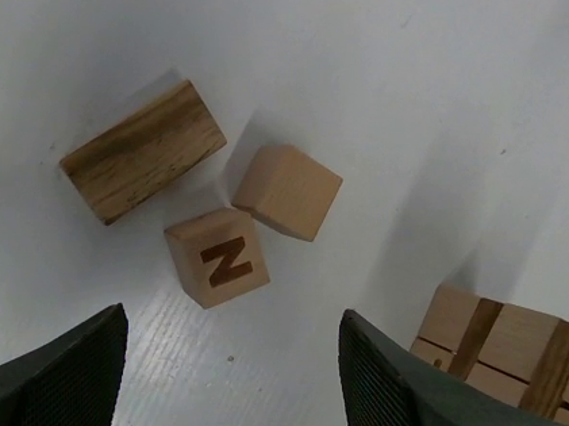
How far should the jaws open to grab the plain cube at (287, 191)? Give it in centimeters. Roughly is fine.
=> The plain cube at (287, 191): about 4 cm.
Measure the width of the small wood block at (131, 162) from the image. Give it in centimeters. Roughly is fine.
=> Close to 3 cm.
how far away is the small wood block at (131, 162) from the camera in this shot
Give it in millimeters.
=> The depth is 202 mm.
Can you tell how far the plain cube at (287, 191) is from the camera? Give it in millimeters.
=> Somewhere near 211 mm.
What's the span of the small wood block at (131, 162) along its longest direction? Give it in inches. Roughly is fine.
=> Roughly 2 in.
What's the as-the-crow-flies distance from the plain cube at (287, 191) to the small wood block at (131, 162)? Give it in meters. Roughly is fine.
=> Roughly 0.06 m in a straight line.
